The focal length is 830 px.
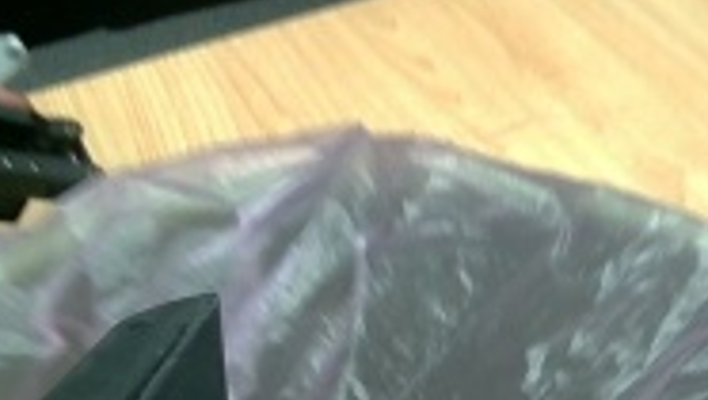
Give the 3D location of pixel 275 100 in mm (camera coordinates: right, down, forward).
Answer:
(-44, -56, 495)

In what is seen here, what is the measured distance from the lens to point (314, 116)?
0.48 m

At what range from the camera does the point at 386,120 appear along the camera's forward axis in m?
0.48

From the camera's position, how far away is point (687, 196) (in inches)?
16.41

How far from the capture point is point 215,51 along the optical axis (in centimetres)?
53.4

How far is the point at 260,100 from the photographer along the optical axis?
1.629ft

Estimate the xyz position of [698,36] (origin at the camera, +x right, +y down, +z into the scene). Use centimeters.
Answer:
(21.8, -10.3, 51.3)

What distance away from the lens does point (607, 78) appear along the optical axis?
1.608ft

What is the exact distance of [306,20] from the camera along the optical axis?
0.55m

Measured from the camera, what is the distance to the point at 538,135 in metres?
0.46

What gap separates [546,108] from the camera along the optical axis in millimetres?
473
